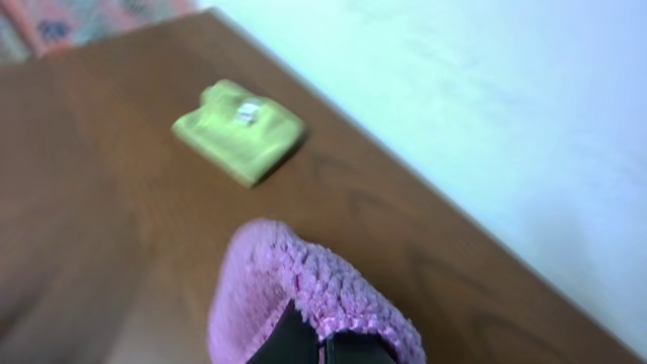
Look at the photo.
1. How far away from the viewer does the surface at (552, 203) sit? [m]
0.374 m
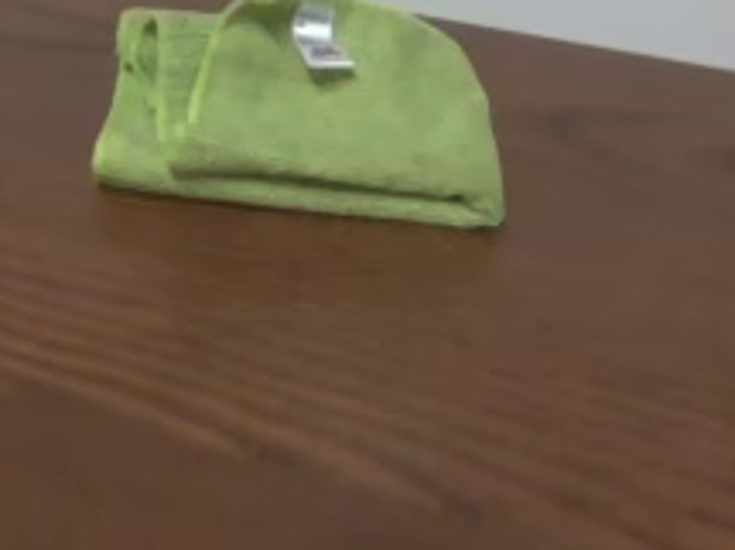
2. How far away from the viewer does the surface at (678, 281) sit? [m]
0.442 m
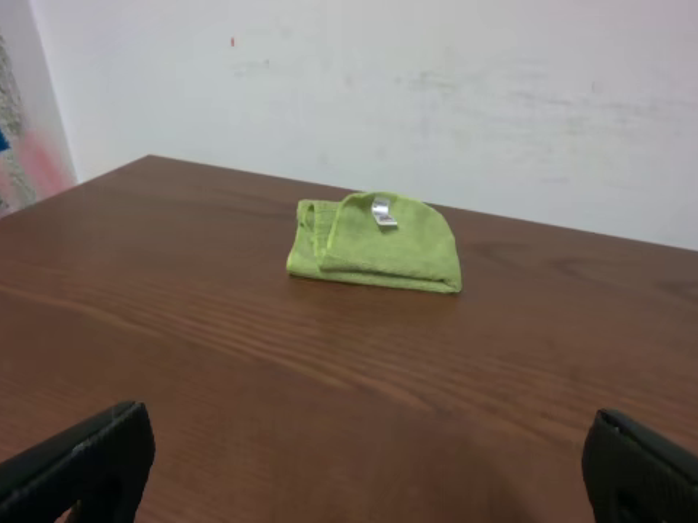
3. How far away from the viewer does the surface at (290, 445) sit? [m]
0.297 m
